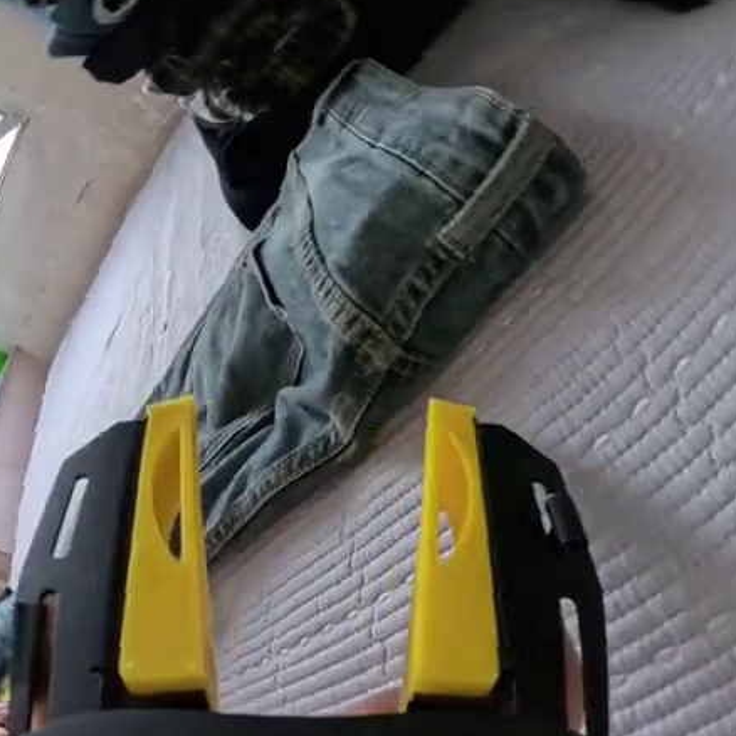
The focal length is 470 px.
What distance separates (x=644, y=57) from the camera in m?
0.190

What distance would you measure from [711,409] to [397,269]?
5.48 inches

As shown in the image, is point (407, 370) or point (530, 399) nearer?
point (530, 399)

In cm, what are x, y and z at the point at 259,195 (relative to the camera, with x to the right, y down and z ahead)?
(-9.7, -15.9, 41.0)

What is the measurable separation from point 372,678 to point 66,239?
2.364m

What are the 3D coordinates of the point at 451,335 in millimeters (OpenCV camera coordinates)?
(39, -15, 221)

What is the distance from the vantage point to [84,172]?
5.747 feet

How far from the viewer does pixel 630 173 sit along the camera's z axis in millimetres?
179

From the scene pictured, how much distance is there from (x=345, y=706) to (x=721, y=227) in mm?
245

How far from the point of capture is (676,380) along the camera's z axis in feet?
0.458

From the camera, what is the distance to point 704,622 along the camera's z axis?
104mm

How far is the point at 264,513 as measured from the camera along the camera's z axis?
0.911ft

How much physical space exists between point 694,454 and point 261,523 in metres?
0.236

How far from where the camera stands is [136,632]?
5.8 cm

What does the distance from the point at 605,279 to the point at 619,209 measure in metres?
0.034

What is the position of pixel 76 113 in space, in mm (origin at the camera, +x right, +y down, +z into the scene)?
(-1198, -1102, 1597)

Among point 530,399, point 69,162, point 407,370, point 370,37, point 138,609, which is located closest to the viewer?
point 138,609

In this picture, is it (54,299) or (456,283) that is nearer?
(456,283)

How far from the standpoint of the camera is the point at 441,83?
320mm

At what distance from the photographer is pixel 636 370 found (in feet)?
0.497

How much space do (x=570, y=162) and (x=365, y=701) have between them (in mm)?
250

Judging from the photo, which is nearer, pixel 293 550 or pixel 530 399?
pixel 530 399

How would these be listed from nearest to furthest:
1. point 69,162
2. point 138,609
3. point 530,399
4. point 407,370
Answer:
1. point 138,609
2. point 530,399
3. point 407,370
4. point 69,162
